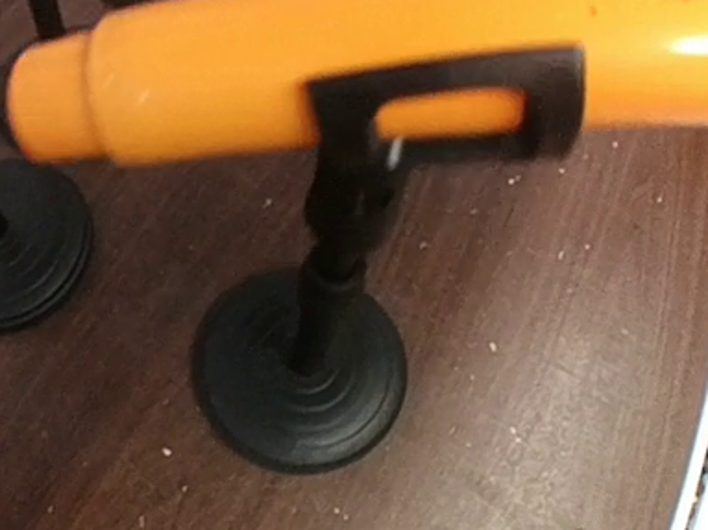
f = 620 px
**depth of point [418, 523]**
about 313 mm

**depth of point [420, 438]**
about 333 mm

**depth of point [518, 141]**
about 100 mm

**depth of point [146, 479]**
about 299 mm

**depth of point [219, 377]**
about 312 mm

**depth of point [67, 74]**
about 104 mm

